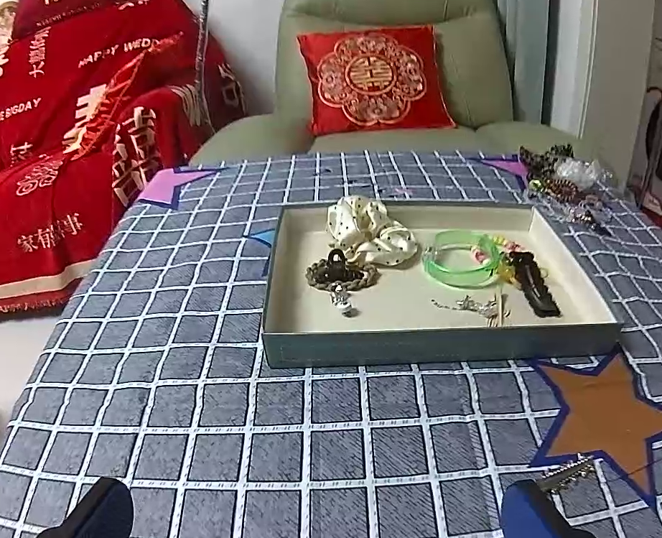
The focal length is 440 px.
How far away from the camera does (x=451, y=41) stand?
1301mm

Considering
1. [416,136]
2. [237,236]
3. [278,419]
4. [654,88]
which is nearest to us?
[278,419]

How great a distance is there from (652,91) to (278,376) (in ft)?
5.959

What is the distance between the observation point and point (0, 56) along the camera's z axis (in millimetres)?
1390

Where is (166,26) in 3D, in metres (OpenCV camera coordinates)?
(-0.611, -0.978, 1.463)

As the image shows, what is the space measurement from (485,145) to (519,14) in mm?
633

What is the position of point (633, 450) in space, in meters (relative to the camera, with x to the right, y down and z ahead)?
(0.220, 0.117, 0.244)

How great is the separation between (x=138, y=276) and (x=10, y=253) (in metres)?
1.063

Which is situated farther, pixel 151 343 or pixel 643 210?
pixel 643 210

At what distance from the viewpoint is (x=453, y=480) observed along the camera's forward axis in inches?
9.49

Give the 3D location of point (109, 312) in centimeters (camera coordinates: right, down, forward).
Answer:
(-21.7, 3.6, 39.6)

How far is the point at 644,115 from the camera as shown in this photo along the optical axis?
4.550 ft

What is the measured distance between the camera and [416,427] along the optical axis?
27.7cm

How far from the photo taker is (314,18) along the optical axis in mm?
1350

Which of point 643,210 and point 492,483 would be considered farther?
point 643,210

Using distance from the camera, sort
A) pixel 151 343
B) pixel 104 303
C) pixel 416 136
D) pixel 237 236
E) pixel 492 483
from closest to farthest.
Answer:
pixel 492 483 → pixel 151 343 → pixel 104 303 → pixel 237 236 → pixel 416 136

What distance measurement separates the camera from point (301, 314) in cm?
37.4

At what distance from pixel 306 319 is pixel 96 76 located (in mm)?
1622

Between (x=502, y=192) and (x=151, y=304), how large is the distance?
48.0cm

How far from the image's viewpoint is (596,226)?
1.709 ft

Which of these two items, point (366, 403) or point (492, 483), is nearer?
point (492, 483)

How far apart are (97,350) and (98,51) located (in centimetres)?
160.0

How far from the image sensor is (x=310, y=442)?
0.886 feet
